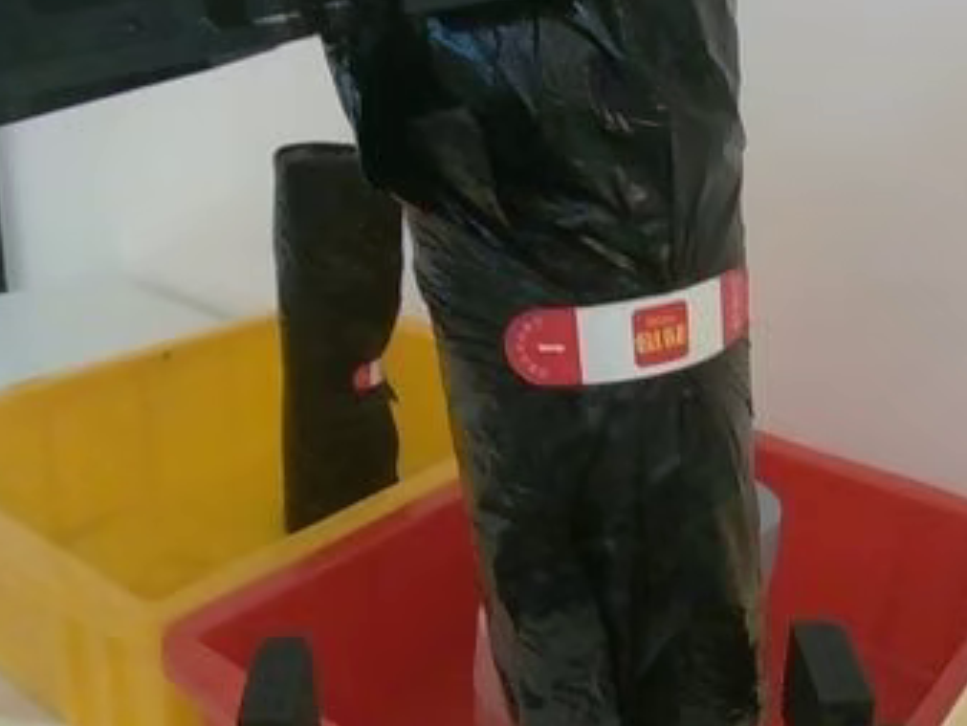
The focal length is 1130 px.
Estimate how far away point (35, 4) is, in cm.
12.4
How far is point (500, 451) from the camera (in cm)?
15.3
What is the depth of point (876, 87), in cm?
43.5
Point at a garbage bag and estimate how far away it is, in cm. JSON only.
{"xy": [340, 256], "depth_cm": 42.1}
